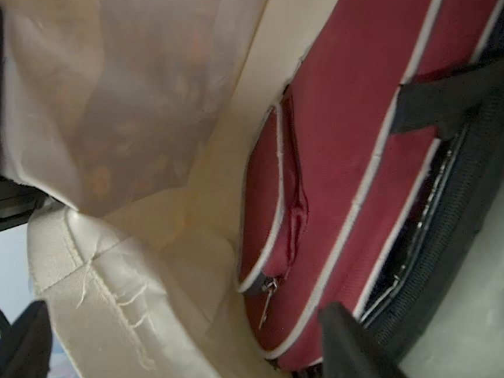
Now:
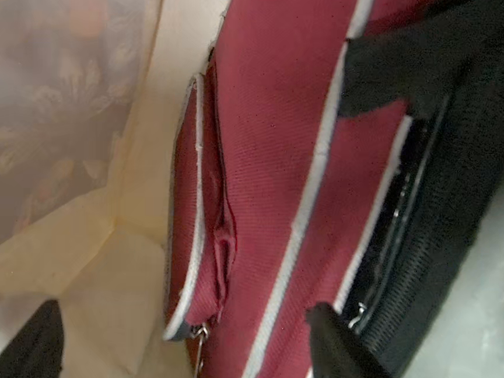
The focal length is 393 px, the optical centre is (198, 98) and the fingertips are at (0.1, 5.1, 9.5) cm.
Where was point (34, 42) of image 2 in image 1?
[162, 63]
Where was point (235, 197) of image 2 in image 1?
[309, 185]
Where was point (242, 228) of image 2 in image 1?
[313, 207]
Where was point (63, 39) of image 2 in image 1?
[180, 64]
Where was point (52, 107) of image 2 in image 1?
[165, 112]
